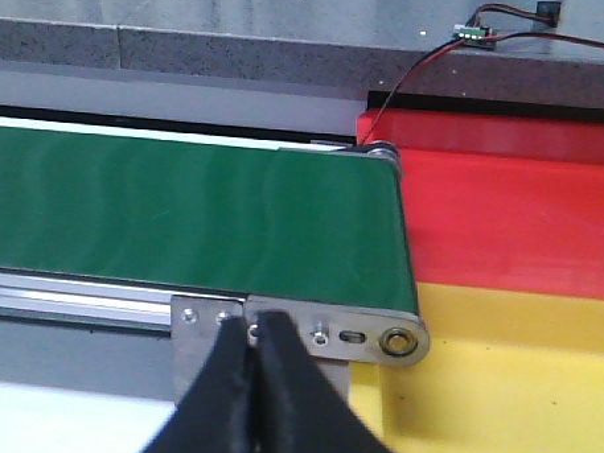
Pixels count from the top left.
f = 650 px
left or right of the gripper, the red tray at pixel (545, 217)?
Right.
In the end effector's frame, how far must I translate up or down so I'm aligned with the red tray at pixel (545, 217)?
Down by 12.0 centimeters.
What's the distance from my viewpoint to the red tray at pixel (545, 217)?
48.6 centimeters.
